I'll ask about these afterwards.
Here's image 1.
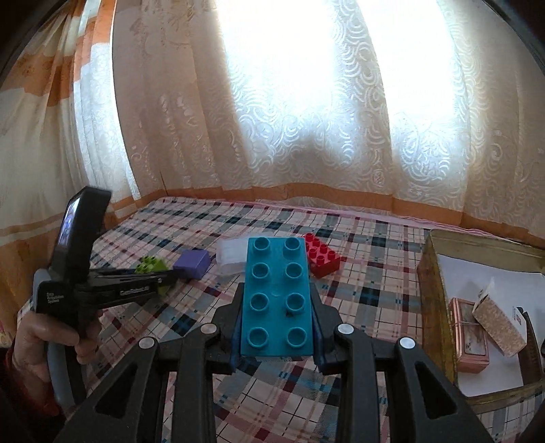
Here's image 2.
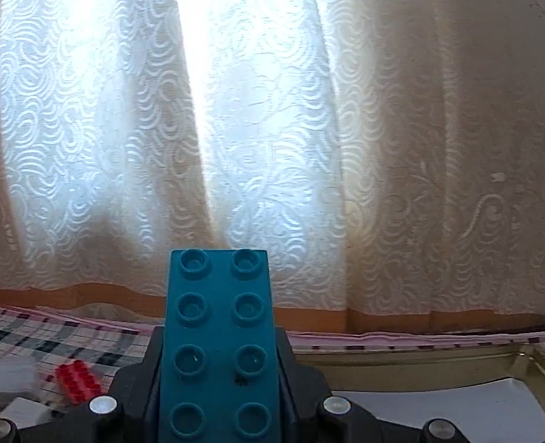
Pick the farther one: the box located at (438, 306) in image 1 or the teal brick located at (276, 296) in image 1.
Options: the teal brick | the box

the box

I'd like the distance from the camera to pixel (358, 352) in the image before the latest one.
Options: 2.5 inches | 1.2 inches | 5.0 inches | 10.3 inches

2.5 inches

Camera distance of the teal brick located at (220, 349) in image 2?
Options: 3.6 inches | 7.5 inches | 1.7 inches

3.6 inches

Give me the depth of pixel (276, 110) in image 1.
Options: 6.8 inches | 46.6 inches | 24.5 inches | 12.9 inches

12.9 inches

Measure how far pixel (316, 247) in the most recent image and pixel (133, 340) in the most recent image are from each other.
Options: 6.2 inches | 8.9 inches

8.9 inches

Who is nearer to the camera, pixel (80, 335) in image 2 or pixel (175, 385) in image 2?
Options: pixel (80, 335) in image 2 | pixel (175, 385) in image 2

pixel (175, 385) in image 2

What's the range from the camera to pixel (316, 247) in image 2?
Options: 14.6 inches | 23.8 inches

14.6 inches

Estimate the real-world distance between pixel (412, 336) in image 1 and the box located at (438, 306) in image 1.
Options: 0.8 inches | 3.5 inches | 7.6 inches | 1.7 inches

1.7 inches

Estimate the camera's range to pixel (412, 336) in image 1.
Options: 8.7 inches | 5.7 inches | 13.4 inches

5.7 inches

